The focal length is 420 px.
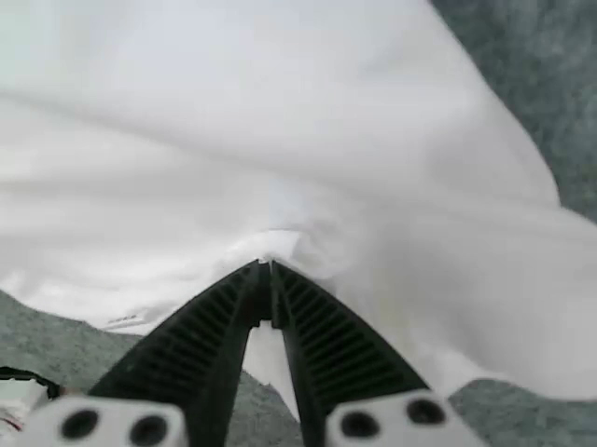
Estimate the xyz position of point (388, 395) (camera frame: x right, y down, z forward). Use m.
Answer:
(0.016, 0.034, 0.083)

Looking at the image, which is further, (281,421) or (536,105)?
(281,421)

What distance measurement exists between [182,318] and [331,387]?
4.1 cm

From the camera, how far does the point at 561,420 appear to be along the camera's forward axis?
18.0cm

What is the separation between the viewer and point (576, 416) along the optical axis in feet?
0.58

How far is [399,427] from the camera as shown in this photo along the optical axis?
72 millimetres

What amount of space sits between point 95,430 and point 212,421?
24mm

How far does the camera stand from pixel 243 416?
224 mm

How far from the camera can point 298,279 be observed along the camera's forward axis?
0.399ft

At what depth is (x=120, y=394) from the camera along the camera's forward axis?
8.2 cm

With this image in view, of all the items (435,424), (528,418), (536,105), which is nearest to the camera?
(435,424)

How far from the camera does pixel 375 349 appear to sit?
9.5 cm

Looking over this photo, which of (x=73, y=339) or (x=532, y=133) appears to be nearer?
(x=532, y=133)

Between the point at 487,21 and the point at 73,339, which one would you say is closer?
the point at 487,21

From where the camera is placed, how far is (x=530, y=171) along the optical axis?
12.3 centimetres

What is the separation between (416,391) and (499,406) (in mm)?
130

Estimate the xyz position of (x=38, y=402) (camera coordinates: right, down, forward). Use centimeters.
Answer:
(-14.9, 10.0, 23.3)

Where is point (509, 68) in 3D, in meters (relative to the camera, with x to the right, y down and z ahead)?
(0.052, -0.040, 0.108)

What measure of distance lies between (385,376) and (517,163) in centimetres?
7.5

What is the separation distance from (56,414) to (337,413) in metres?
0.05

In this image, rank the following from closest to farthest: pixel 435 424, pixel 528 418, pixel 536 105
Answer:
pixel 435 424
pixel 536 105
pixel 528 418

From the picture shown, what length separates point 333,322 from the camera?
4.11 inches
